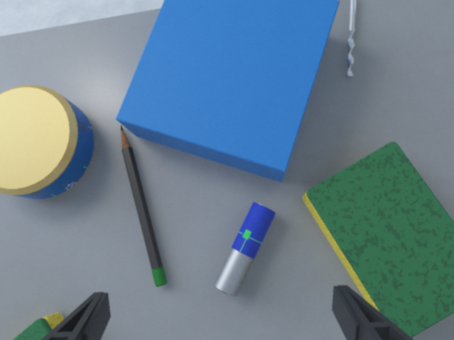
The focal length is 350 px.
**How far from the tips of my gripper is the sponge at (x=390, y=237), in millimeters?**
about 130 mm

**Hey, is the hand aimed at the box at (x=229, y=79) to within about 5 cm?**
no

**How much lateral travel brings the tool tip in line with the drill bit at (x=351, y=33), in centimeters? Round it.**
right: 11 cm

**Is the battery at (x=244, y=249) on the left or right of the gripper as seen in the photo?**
right

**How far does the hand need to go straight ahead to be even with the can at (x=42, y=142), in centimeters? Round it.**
about 12 cm

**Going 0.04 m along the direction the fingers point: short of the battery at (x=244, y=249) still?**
yes

